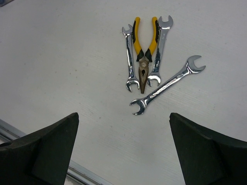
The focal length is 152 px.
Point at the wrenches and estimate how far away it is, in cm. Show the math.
Pixel: (130, 57)
Endpoints: (128, 29), (132, 84)
Size in pixels = sqrt((132 - 128)^2 + (84 - 29)^2) = 55 px
Real size: about 12.3 cm
Distance from the camera = focal length * real size / size in pixels = 152 * 12.3 / 55 = 34.0 cm
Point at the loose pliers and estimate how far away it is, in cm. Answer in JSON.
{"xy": [143, 63], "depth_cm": 31.8}
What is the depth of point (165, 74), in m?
0.321
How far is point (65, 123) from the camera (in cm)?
11.8
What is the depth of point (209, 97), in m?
0.307
